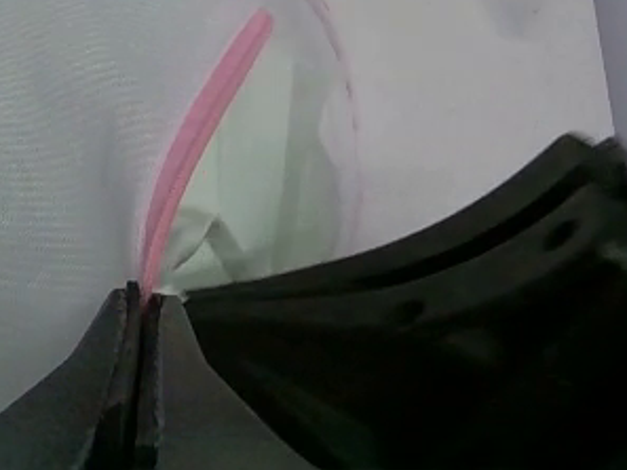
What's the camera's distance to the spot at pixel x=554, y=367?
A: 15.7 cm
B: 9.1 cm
A
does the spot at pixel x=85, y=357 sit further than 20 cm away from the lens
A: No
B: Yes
A
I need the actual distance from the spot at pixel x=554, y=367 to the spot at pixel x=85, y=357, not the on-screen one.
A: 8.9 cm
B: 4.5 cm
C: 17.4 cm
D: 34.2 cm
A
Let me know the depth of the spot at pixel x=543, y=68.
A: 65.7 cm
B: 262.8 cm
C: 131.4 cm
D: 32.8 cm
A
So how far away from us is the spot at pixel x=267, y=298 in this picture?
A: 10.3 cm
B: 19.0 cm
B
